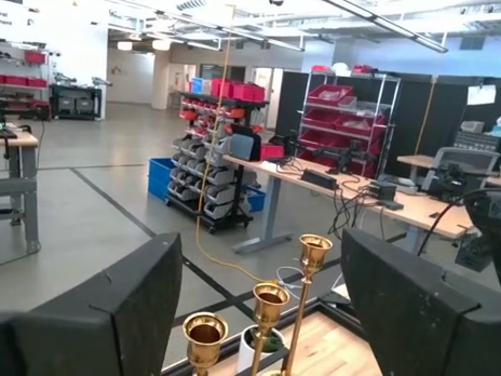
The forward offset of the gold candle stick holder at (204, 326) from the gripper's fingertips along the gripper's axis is 11.0 centimetres.
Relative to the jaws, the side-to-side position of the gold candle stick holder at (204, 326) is 3.1 centimetres left.
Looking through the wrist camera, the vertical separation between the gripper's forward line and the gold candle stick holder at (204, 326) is 13.1 centimetres down.
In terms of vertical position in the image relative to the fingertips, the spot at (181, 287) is further down.
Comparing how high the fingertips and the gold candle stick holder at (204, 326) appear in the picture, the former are higher.
